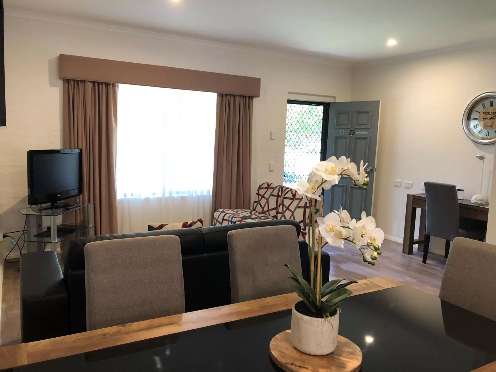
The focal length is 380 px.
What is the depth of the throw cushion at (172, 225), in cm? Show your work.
Opposite edges: (147, 229), (203, 222)
Physical size ≈ 39.9 cm
Size in pixels = sqrt((203 - 147)^2 + (229 - 222)^2) = 56 px
Depth = focal length * physical size / size in pixels = 380 * 39.9 / 56 = 270.8 cm
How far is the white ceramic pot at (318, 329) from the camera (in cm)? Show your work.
Opposite edges: (303, 301), (303, 352)
Physical size ≈ 15.5 cm
Size in pixels = 352 - 301 = 51 px
Depth = focal length * physical size / size in pixels = 380 * 15.5 / 51 = 115.5 cm
